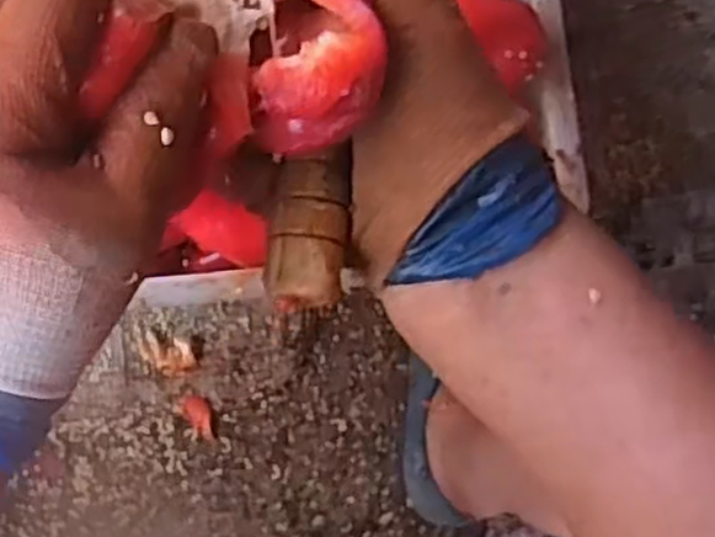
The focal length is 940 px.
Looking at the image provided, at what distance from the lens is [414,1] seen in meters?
0.305

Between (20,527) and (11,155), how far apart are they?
58.7 cm

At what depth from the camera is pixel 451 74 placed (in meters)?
0.313

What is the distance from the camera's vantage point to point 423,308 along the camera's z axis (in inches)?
13.18

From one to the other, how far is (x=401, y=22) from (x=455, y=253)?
75mm

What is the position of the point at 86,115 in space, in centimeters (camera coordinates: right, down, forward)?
(-7.3, -4.1, 24.5)

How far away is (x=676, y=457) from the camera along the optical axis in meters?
0.325

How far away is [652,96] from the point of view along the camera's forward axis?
103.3 centimetres

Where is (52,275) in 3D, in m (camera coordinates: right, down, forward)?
(-0.082, 0.002, 0.244)

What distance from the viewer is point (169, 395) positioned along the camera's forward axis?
2.531 feet

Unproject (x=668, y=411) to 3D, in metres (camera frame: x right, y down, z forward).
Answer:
(0.085, 0.041, 0.322)

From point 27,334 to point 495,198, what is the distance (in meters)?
0.155

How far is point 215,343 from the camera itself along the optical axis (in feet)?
2.570

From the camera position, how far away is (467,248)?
1.059ft

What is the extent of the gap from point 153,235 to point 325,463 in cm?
58.5

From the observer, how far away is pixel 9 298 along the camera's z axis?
0.241 m

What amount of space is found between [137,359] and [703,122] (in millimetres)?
592

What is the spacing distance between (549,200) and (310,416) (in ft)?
1.710
